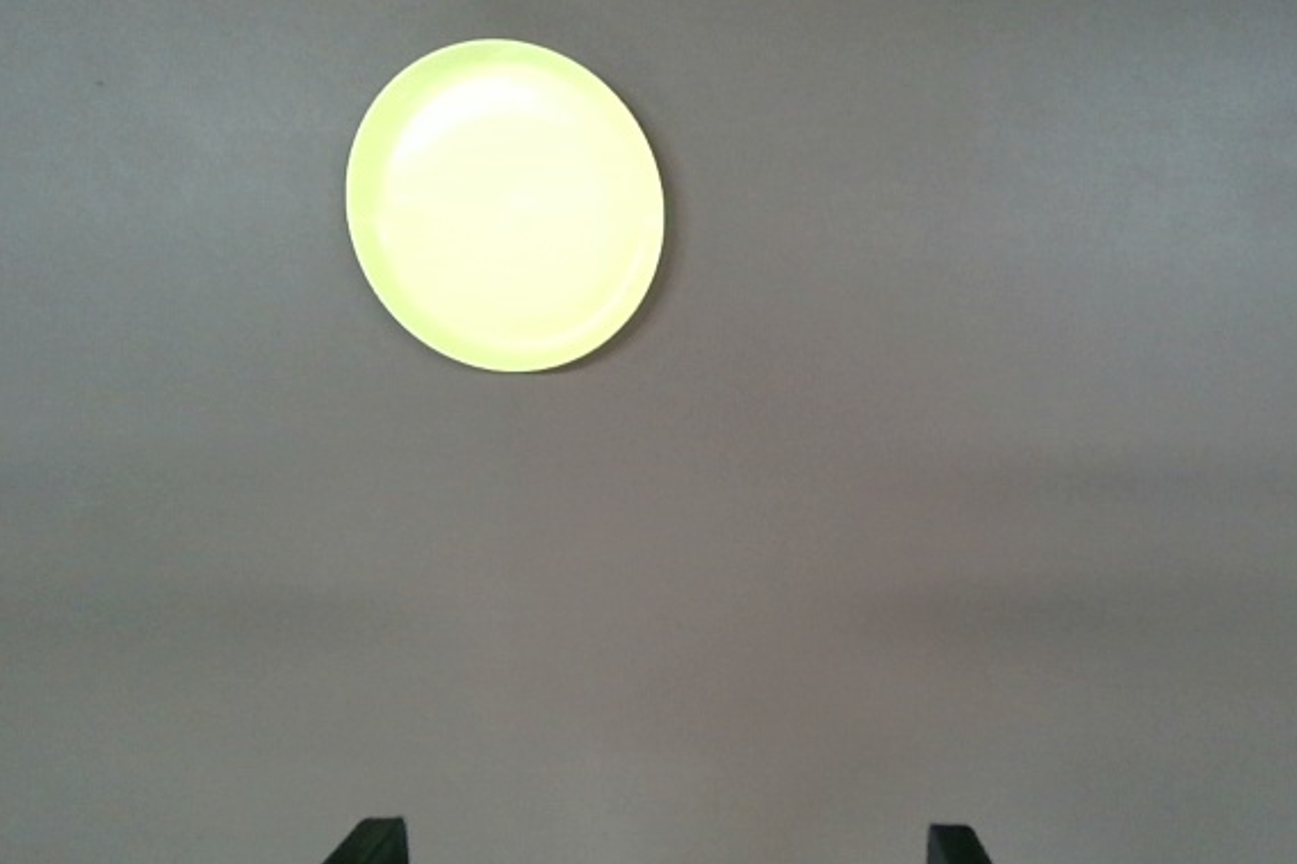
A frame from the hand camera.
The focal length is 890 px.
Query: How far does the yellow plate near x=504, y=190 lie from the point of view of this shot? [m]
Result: about 0.522 meters
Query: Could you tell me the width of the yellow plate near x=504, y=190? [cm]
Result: about 18.4 centimeters
